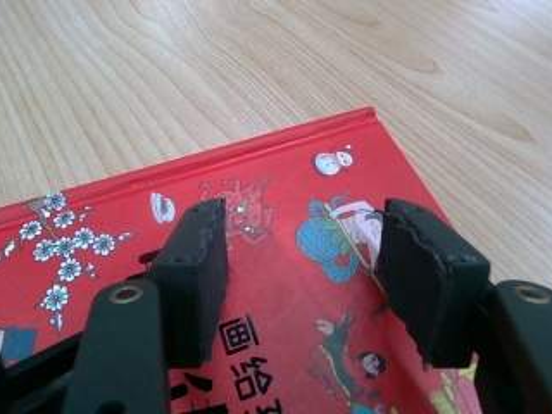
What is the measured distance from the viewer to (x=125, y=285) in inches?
2.58

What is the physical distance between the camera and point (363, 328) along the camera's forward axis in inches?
3.98

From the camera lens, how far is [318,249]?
11.3 cm

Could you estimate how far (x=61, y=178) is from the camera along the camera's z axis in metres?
0.14

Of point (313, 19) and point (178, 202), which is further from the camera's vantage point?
point (313, 19)

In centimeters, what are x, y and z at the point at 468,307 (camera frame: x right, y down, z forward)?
(3.5, 1.9, 6.9)

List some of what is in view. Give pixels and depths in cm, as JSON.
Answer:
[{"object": "red cover", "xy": [271, 344], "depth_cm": 9.9}]

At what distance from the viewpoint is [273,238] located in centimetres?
11.5

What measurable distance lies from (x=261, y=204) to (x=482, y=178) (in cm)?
8.6

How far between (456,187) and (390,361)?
7.4 cm

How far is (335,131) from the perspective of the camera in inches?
5.45

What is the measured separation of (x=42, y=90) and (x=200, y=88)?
0.07m

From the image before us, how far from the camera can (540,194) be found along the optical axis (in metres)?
0.14

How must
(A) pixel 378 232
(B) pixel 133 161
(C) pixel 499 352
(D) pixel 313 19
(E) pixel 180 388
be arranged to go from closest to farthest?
1. (C) pixel 499 352
2. (E) pixel 180 388
3. (A) pixel 378 232
4. (B) pixel 133 161
5. (D) pixel 313 19

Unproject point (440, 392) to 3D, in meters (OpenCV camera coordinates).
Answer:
(0.041, 0.046, 0.093)

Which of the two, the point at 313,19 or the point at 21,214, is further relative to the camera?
the point at 313,19

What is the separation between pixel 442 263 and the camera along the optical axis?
68mm

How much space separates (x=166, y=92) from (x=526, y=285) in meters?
0.15
